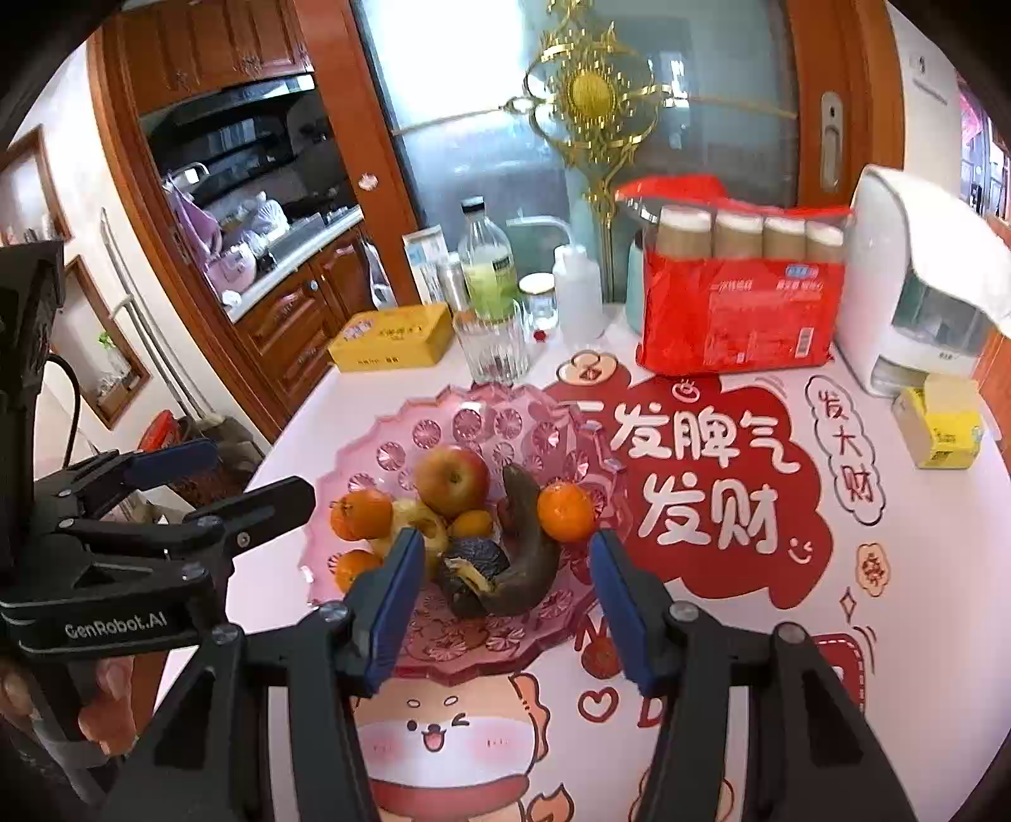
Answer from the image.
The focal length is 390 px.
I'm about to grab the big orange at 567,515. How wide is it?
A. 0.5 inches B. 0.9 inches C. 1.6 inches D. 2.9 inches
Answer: C. 1.6 inches
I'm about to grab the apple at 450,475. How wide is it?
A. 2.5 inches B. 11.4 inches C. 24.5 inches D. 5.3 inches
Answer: A. 2.5 inches
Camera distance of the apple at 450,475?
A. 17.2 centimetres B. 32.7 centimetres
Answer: B. 32.7 centimetres
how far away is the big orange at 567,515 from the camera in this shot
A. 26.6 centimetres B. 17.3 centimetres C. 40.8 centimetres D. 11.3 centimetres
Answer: A. 26.6 centimetres
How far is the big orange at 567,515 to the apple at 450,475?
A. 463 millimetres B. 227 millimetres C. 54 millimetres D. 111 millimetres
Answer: D. 111 millimetres
